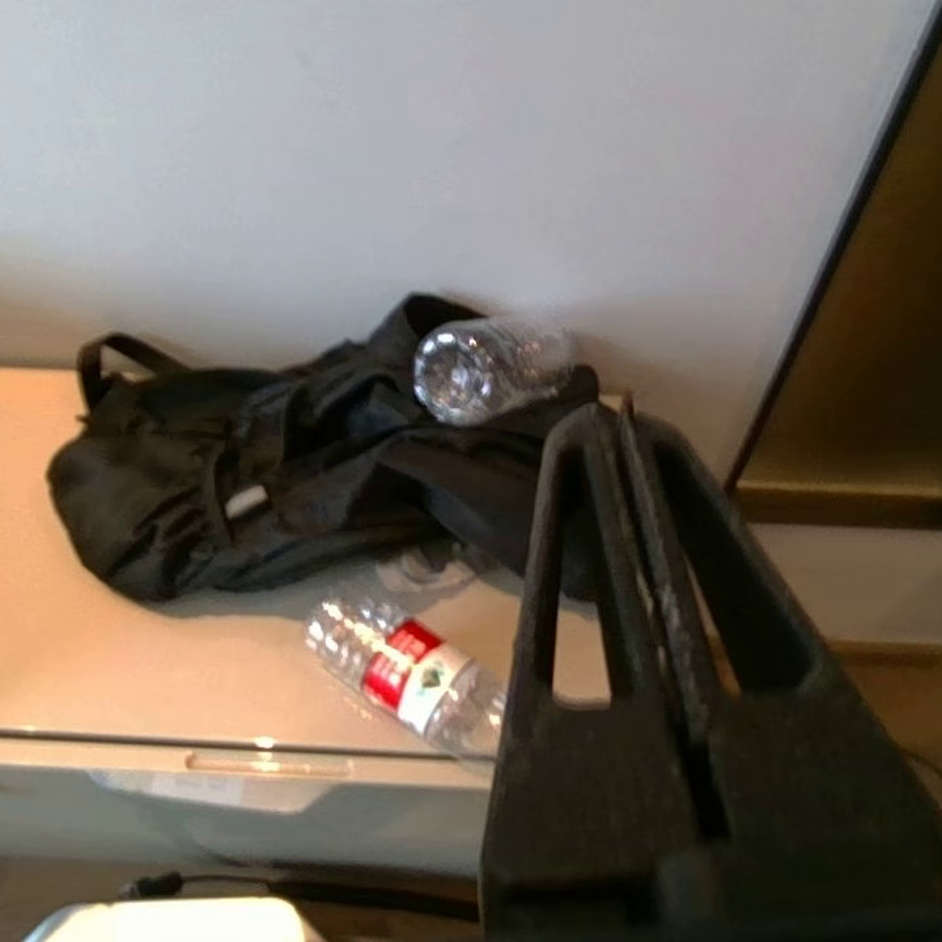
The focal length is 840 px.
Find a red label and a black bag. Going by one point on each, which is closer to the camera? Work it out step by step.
Red label: pixel (414, 639), depth ~ 63.7 cm
Black bag: pixel (238, 475), depth ~ 70.2 cm
Depths: 63.7 < 70.2
Closer: red label
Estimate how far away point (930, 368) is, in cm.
91.7
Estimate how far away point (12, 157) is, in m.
0.653
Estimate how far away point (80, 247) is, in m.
0.730
